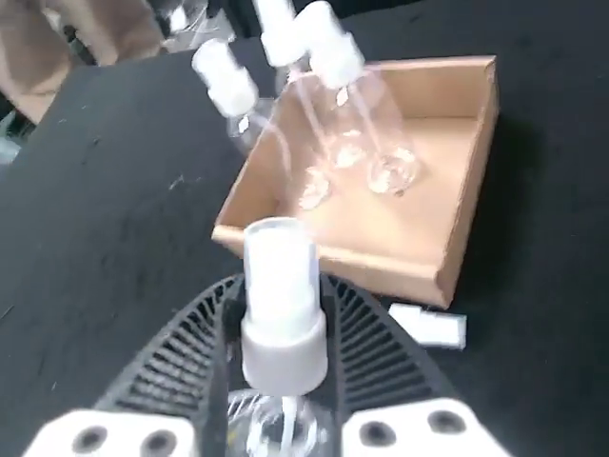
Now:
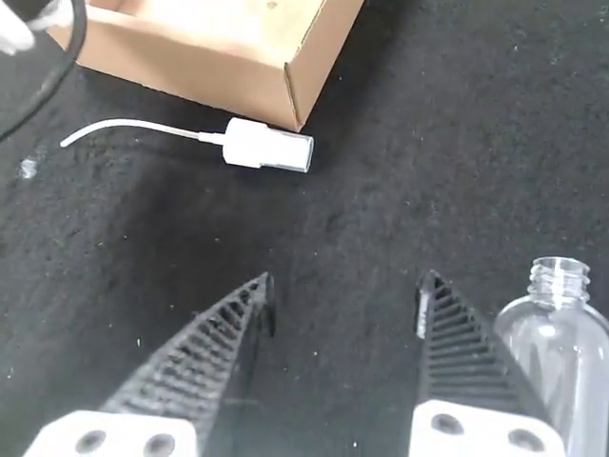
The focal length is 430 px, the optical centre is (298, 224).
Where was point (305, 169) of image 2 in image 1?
[462, 347]
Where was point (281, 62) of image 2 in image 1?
[432, 273]
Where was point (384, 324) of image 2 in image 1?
out of view
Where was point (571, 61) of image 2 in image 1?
out of view
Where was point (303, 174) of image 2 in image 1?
[460, 351]
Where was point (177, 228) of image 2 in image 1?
hidden
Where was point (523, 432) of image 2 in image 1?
on the gripper
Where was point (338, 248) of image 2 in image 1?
[507, 425]
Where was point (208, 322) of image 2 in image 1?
on the gripper
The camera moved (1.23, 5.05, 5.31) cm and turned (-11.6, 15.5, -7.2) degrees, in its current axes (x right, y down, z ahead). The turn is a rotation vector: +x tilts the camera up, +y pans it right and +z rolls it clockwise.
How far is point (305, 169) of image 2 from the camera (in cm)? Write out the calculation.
In image 1: (462, 347)
Lens distortion: small
With the camera's turn undone = (462, 347) rotated by (11.6, -15.5, 7.2) degrees = (325, 263)
Shift in y = 263 − 169 = 94 px
Pixels from centre = 263 − 224 = 39 px
Depth = (focal length × move down − pixels from centre × move ahead) / shift = (430 × 5.05 − 39 × 5.31) / 94 = (2171.5 − 207.09) / 94 = 1964.41 / 94 = 20.9 cm
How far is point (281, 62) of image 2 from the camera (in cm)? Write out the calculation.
In image 1: (432, 273)
Lens distortion: small
With the camera's turn undone = (432, 273) rotated by (11.6, -15.5, 7.2) degrees = (310, 194)
Shift in y = 194 − 62 = 132 px
Pixels from centre = 194 − 224 = -30 px
Depth = (focal length × move down − pixels from centre × move ahead) / shift = (430 × 5.05 − (-30) × 5.31) / 132 = (2171.5 − (-159.3)) / 132 = 2330.8 / 132 = 17.7 cm
